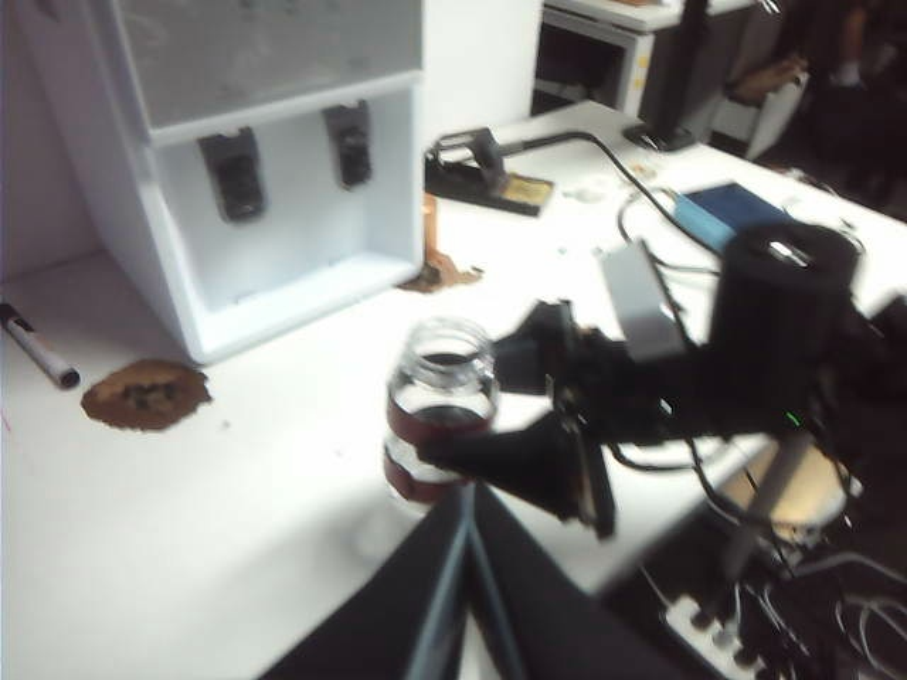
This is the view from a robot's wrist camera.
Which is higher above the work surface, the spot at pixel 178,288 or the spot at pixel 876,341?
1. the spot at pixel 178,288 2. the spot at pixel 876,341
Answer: 2.
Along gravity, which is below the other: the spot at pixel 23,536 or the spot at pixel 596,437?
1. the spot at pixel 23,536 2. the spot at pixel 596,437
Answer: 1.
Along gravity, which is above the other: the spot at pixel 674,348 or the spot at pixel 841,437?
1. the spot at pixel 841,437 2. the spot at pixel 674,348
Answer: 2.
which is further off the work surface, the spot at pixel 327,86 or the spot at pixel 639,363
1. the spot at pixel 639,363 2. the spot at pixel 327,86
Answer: 2.
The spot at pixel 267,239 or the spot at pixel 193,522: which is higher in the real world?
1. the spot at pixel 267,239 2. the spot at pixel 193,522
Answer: 1.
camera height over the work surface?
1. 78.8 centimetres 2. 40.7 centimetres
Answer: 2.
